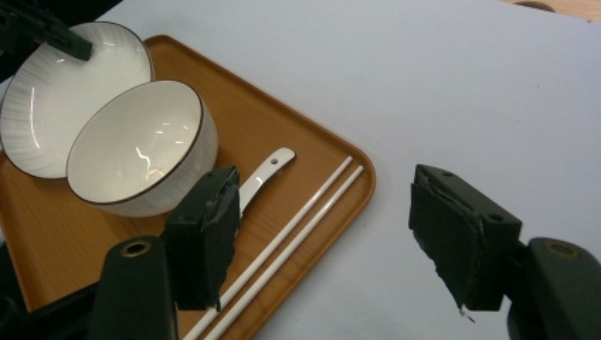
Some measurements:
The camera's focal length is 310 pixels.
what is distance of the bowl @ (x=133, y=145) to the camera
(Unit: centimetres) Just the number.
27
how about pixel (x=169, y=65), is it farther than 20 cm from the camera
Yes
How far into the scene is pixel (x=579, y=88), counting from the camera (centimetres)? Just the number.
24
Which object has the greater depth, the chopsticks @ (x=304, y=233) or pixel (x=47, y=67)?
pixel (x=47, y=67)
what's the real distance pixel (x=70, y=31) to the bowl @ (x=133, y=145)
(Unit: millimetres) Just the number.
190
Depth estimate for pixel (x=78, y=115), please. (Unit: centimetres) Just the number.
35
